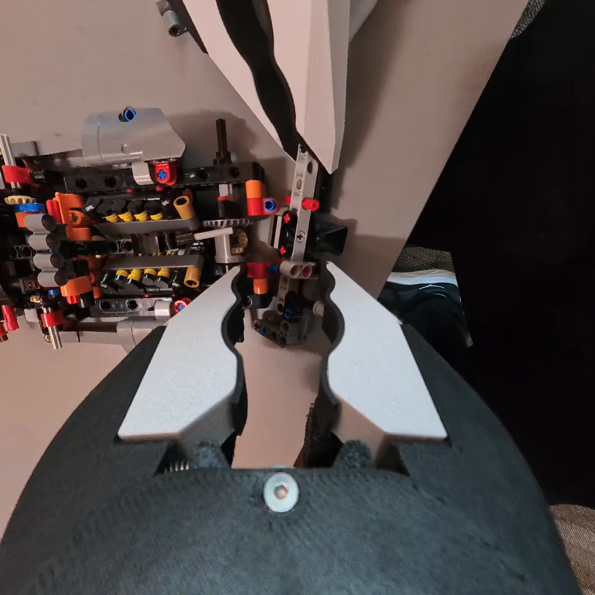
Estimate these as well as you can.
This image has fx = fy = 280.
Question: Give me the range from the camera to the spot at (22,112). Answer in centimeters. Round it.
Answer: 16 cm

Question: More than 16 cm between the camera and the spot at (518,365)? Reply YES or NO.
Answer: YES

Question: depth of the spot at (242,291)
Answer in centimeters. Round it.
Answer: 13 cm

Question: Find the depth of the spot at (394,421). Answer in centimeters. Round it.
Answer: 7 cm

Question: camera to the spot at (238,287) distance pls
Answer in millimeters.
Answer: 119 mm

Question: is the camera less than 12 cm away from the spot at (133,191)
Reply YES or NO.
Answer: NO

